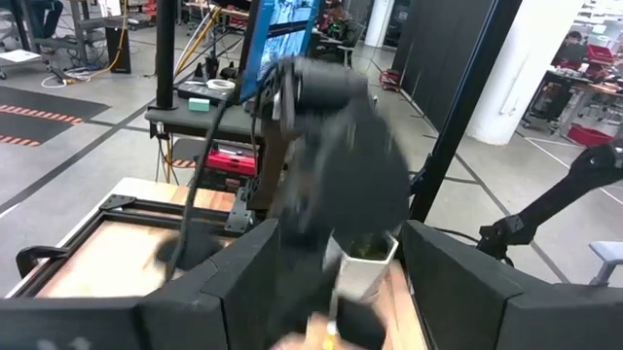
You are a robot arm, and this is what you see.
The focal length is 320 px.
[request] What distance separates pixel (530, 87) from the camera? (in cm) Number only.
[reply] 369.3
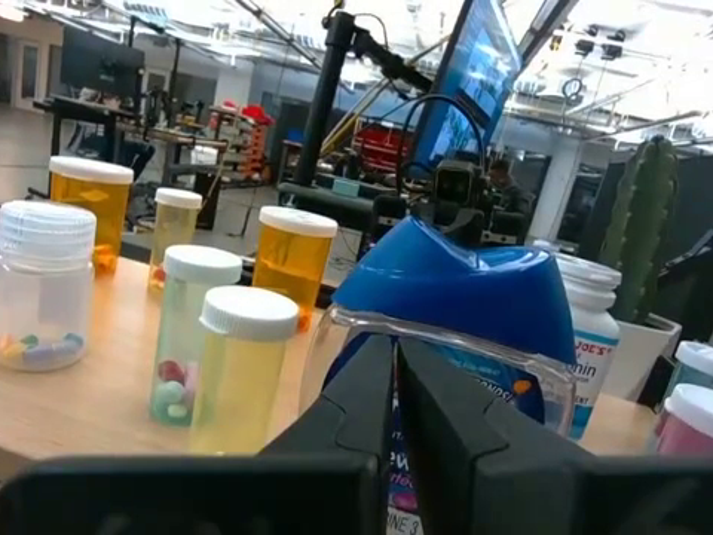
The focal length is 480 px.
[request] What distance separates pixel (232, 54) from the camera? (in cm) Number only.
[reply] 424.1
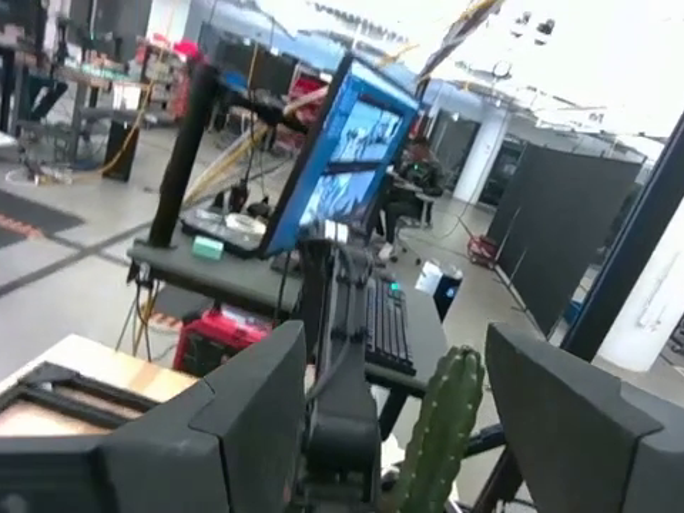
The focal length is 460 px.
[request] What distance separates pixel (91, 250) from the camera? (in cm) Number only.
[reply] 294.9
